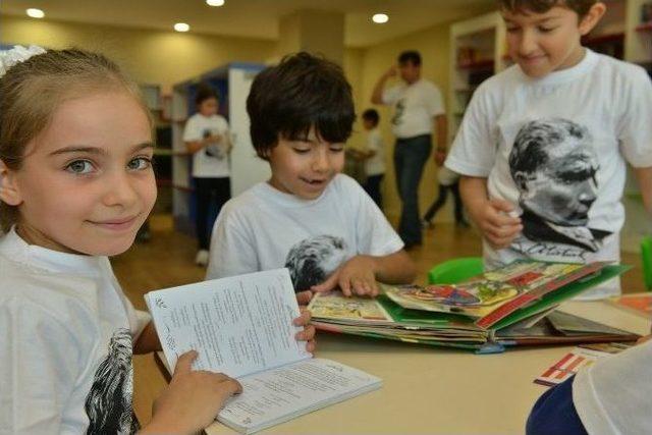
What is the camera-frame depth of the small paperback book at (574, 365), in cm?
77.1
